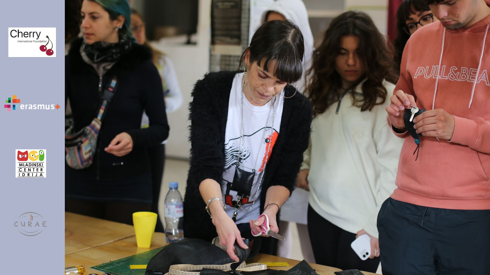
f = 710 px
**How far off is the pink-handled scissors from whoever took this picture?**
2.24 meters

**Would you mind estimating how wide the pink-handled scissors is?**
0.07 meters

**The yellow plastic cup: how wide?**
0.07 meters

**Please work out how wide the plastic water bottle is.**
0.07 meters

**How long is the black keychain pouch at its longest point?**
0.16 meters

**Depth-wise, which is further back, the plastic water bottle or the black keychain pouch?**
The plastic water bottle

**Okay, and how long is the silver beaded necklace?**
0.47 meters

